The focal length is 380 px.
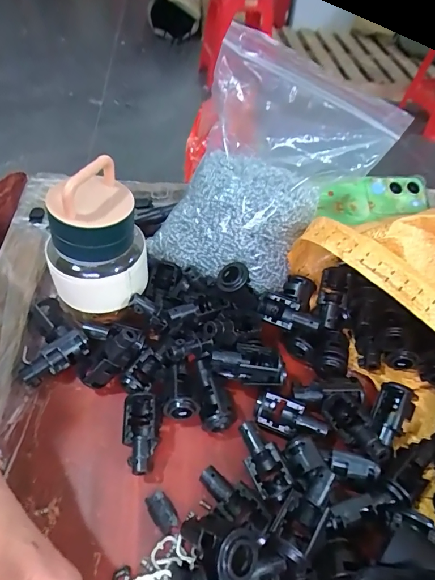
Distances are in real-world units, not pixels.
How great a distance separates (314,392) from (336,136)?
0.215 m

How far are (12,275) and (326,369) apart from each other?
11.29 inches

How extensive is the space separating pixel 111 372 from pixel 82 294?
65 mm

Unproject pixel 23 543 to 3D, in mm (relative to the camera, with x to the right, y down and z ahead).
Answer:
(-90, 117, 176)

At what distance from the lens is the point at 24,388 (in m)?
0.293

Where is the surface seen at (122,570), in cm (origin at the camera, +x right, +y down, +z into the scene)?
(-5.7, 16.7, 22.7)

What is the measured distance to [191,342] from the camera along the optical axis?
0.988ft

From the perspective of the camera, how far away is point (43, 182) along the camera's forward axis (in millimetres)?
434

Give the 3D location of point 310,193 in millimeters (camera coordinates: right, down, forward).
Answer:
(78, -81, 320)

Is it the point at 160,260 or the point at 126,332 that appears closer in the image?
the point at 126,332

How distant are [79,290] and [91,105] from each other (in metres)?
2.283

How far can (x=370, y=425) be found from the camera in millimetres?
263

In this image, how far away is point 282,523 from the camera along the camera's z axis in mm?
227

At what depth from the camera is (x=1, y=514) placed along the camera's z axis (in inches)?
7.12

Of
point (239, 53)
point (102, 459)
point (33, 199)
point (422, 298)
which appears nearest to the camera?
point (422, 298)

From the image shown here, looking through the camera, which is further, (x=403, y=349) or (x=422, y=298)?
(x=403, y=349)

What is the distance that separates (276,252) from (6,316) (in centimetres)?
23.1

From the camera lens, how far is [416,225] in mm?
255

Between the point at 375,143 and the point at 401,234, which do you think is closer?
the point at 401,234

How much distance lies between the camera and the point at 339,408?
289 millimetres

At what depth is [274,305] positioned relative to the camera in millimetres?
329

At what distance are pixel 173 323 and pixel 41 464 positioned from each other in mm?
134

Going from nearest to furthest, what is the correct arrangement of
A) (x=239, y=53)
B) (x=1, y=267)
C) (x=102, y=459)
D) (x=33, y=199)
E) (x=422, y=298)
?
(x=422, y=298) < (x=102, y=459) < (x=239, y=53) < (x=1, y=267) < (x=33, y=199)
